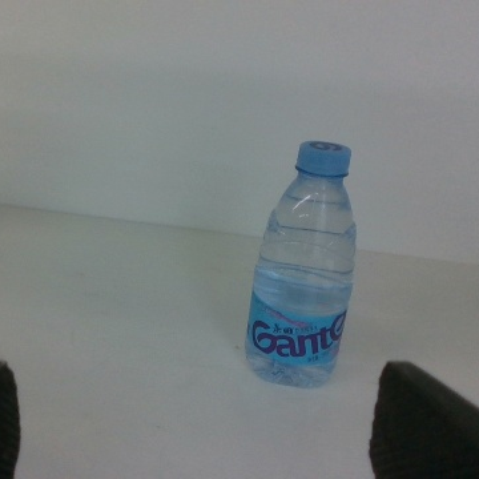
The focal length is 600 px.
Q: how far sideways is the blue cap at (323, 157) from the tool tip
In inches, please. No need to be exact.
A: 3 in to the right.
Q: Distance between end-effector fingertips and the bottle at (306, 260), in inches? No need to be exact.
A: 11 in.
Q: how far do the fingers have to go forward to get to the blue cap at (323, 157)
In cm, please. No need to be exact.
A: 25 cm.
